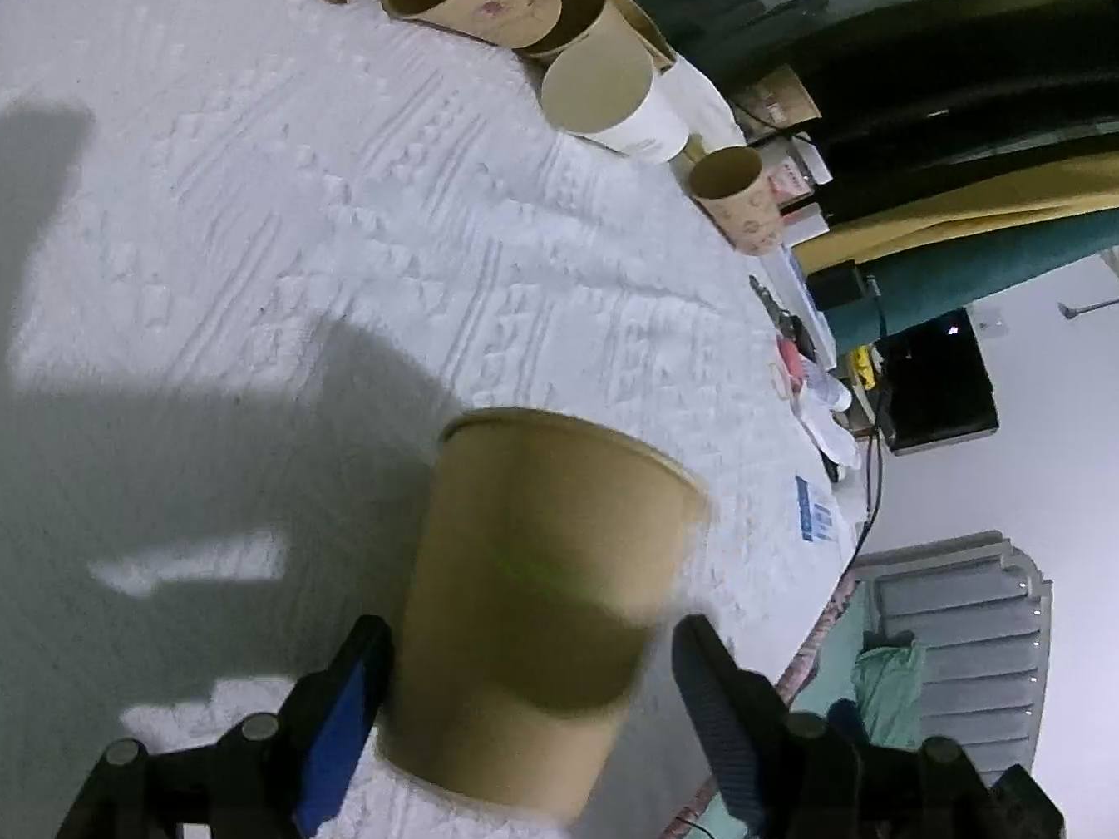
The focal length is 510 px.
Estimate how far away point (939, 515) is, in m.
1.58
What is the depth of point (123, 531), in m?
0.09
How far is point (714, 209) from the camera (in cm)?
36.1
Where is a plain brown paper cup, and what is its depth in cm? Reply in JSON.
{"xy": [561, 525], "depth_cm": 8.5}
